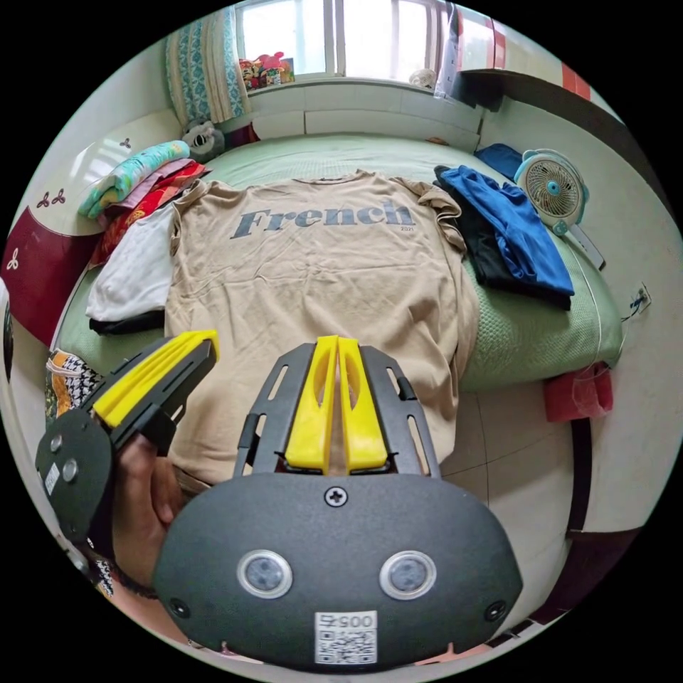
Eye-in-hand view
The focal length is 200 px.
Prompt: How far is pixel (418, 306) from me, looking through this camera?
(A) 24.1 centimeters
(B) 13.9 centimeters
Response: (A)

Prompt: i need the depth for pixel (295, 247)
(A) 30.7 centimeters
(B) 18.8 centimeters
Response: (A)

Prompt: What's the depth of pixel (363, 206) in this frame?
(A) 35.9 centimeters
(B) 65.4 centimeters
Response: (A)

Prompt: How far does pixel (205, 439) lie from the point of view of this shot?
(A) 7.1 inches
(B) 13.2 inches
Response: (A)

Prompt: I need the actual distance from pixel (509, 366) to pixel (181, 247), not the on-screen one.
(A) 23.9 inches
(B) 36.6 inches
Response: (A)

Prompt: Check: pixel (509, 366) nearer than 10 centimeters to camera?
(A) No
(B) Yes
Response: (A)

